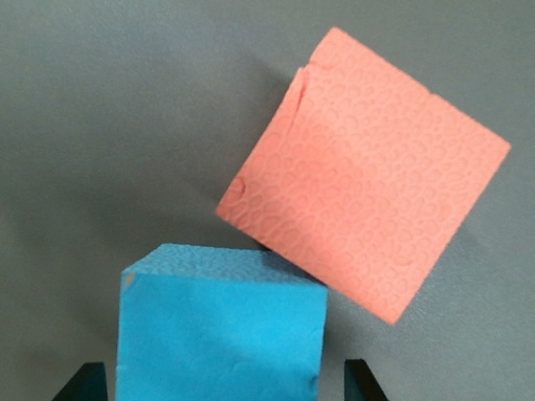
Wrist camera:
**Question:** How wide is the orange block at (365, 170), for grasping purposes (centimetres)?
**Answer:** 5.9 centimetres

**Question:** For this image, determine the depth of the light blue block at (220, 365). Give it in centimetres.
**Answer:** 11.5 centimetres

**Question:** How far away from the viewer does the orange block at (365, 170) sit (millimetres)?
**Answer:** 109 millimetres

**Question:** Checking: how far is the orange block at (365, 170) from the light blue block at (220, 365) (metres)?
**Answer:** 0.068 metres

